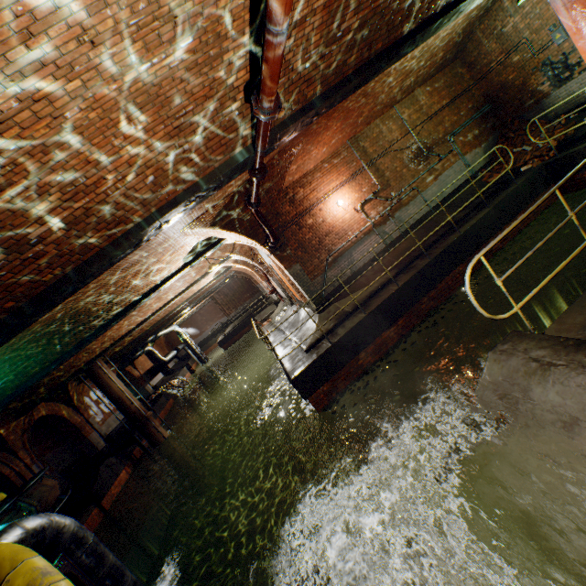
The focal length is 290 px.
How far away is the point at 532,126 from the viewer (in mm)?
10352

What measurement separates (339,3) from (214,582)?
16.5m

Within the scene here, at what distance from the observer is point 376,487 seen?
334 inches

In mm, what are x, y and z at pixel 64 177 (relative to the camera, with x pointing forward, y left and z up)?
(3176, 2476, 1255)

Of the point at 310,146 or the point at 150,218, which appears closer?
the point at 150,218

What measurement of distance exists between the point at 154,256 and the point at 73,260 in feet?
11.6

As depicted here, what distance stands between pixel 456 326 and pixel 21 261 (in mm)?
9651

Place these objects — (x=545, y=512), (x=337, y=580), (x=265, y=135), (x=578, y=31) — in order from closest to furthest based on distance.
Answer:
(x=578, y=31)
(x=545, y=512)
(x=265, y=135)
(x=337, y=580)

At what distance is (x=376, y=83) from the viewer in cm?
800

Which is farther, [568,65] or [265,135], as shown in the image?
[568,65]

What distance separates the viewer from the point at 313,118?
547cm

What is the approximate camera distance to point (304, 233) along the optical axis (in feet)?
33.1

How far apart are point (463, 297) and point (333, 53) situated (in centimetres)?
711

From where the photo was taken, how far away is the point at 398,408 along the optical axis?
827 cm

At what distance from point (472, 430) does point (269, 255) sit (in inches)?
299

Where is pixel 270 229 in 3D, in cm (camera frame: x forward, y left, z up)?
(816, 63, 177)

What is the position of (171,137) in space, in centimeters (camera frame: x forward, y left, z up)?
(374, 155, 198)

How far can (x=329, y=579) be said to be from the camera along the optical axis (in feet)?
9.92

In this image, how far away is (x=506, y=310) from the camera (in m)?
8.86

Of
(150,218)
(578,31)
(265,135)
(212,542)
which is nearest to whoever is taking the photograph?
(578,31)

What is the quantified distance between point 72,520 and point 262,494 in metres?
10.4

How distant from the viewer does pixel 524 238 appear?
8961 millimetres

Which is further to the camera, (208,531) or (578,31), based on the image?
(208,531)
